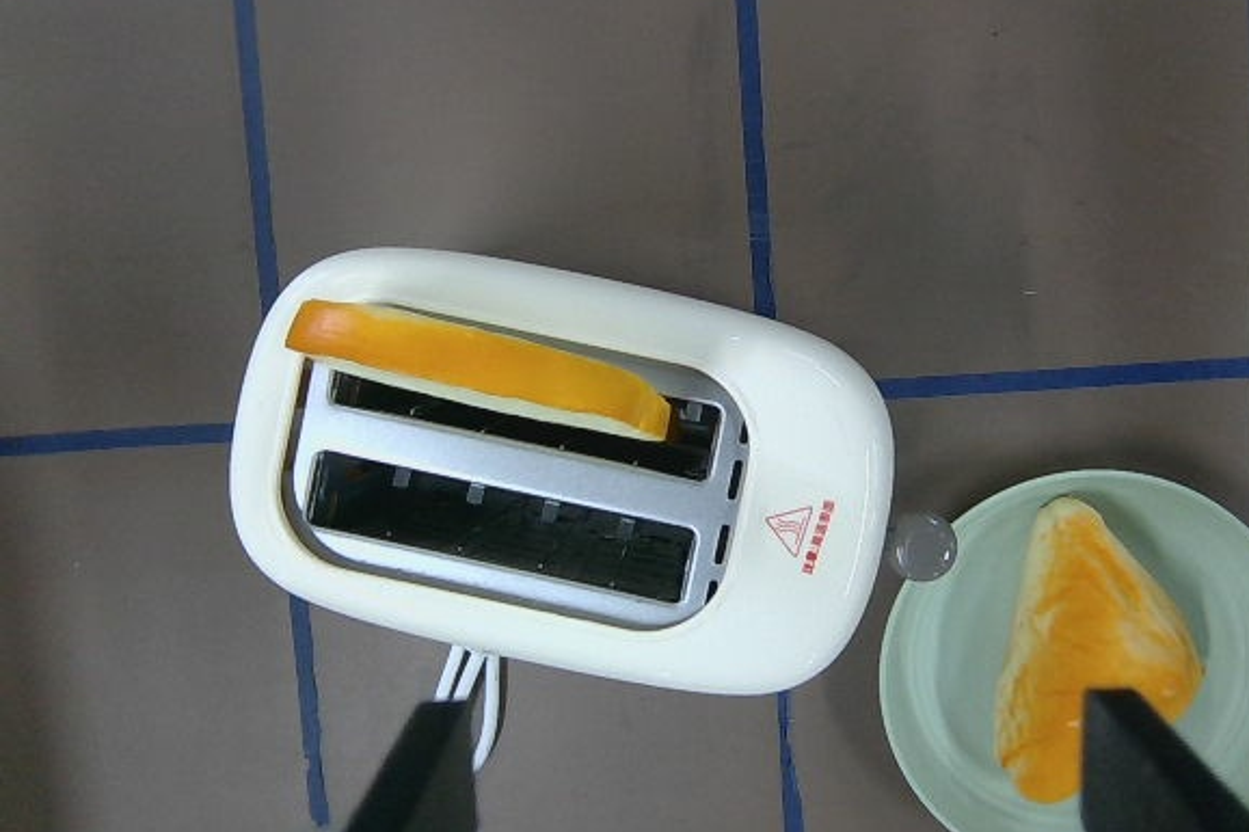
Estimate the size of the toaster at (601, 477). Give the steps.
True span ≈ 22.0 cm
Edge pixels: (241, 401), (881, 537)
Span in pixels = √((881 − 241)² + (537 − 401)²) = 654 px
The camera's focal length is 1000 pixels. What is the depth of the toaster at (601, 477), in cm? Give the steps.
Depth = focal length × true span ÷ span in pixels = 1000 × 22.0 ÷ 654 = 33.6 cm
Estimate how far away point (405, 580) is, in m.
0.338
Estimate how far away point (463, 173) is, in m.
0.491
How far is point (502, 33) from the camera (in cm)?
48.4
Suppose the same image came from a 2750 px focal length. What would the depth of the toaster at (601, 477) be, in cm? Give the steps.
Depth = focal length × true span ÷ span in pixels = 2750 × 22.0 ÷ 654 = 92.5 cm
